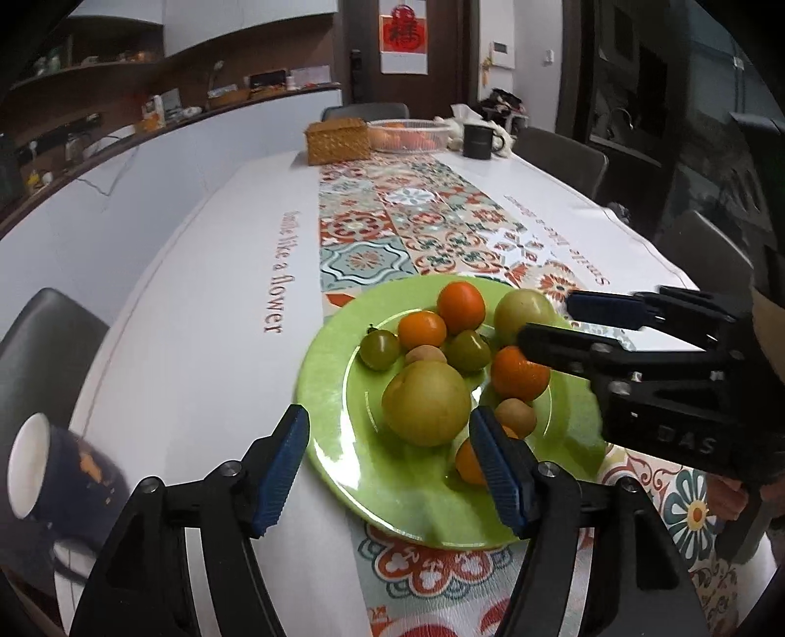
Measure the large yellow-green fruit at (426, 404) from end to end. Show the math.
Actual size ≈ 4.7 cm
Edge pixels: (398, 436), (456, 371)
Size in pixels = √((456 - 398)² + (436 - 371)²) = 87 px
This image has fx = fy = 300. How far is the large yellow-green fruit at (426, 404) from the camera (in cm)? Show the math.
Depth = focal length · actual size / size in pixels = 300 · 4.7 / 87 = 16.2 cm
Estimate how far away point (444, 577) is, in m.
0.122
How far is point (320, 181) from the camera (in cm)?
55.2
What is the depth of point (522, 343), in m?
0.137
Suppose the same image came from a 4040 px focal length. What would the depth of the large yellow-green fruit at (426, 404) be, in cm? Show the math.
Depth = focal length · actual size / size in pixels = 4040 · 4.7 / 87 = 218.3 cm
